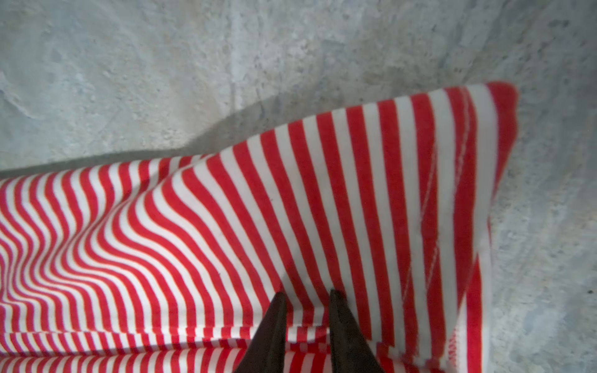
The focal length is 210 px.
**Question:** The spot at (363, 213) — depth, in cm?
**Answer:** around 8.0 cm

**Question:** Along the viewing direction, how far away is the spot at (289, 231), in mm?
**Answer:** around 87 mm

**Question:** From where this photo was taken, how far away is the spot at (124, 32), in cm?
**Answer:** around 8.5 cm

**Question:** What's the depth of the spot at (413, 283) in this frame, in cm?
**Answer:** around 8.2 cm

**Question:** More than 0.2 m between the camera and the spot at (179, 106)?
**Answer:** no

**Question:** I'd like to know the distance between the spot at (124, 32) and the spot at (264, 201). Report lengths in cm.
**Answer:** around 8.6 cm

